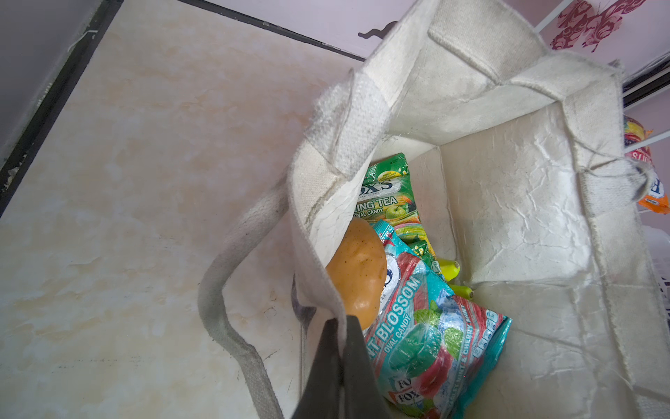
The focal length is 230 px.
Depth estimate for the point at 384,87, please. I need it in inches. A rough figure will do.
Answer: approximately 4 inches
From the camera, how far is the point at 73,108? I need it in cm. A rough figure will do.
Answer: approximately 30 centimeters
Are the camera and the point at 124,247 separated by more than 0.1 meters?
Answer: yes
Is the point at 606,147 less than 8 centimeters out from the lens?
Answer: no
